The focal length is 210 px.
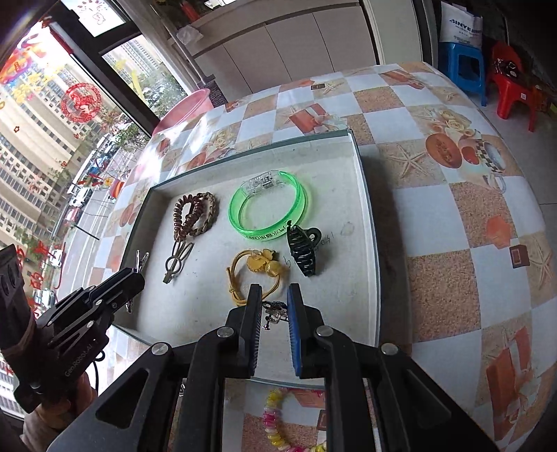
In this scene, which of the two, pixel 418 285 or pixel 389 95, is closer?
pixel 418 285

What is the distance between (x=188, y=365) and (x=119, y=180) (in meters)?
1.15

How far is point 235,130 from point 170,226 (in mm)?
188

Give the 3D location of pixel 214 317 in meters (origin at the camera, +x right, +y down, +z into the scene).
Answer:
(-0.053, 0.073, 0.181)

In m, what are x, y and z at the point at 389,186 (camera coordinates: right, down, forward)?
(0.107, -0.047, 0.172)

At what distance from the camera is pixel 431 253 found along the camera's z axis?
13.3 cm

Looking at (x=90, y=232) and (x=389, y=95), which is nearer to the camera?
(x=389, y=95)

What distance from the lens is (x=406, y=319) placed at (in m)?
0.12

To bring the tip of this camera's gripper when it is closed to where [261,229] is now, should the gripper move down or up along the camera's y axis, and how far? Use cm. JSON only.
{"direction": "up", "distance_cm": 4.3}

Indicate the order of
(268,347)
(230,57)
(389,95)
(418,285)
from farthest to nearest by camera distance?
(230,57) > (389,95) > (268,347) > (418,285)

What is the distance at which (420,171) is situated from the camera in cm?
16.3

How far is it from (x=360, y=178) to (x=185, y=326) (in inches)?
8.40

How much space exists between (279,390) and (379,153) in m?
0.24

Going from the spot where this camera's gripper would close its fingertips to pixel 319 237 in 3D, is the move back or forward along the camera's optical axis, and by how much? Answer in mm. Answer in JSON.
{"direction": "forward", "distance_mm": 40}

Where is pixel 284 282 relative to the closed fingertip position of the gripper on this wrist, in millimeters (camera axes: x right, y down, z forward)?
(8, 0, 40)

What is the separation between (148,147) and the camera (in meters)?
0.47

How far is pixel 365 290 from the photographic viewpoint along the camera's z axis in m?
0.14

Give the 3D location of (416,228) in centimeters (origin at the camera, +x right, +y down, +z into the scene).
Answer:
(11.7, -0.7, 14.7)

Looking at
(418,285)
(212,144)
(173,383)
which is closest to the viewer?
(173,383)

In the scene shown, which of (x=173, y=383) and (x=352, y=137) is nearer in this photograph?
(x=173, y=383)

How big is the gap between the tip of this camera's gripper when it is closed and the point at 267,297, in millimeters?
43

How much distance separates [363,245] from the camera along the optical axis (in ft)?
0.52

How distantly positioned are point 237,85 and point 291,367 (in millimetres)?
1552

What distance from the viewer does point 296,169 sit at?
0.22 metres

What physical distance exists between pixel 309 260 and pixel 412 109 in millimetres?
241

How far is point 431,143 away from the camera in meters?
0.17

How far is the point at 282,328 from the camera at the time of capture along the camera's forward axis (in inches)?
6.07
